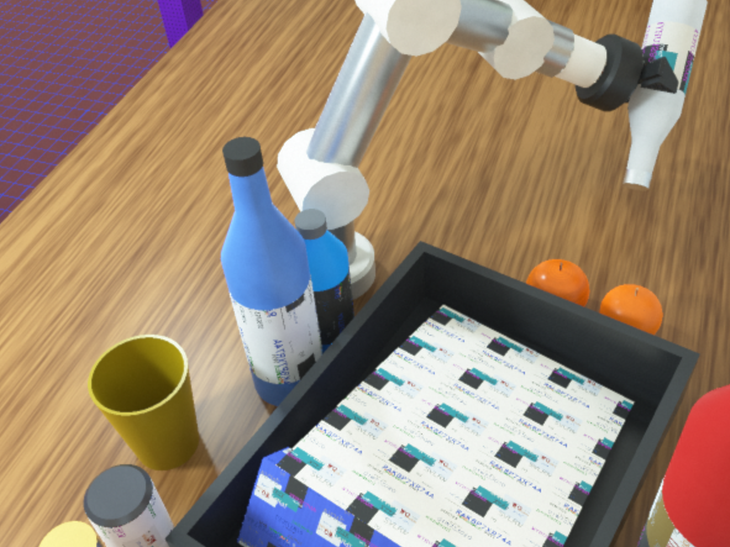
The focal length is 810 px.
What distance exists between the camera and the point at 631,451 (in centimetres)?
76.4

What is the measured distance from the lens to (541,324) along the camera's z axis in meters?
0.83

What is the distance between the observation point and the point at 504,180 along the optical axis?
41.30 inches

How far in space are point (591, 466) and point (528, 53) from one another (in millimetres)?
440

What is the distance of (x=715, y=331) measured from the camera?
85.9 cm

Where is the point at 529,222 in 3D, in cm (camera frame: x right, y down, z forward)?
(20.1, -6.2, 99.1)

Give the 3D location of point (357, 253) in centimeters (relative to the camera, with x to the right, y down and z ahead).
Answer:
(-0.8, -2.3, 92.3)

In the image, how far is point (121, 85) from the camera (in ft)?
8.79

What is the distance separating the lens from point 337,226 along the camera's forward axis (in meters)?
0.84

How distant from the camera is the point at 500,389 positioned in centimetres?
75.3

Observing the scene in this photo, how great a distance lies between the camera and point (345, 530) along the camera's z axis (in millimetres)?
648

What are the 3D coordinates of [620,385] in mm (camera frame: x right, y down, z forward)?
(257, 113, 815)

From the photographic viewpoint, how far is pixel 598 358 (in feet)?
2.67

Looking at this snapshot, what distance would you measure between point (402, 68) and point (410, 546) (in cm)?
42.6

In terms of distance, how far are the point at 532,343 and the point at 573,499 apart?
0.23 metres
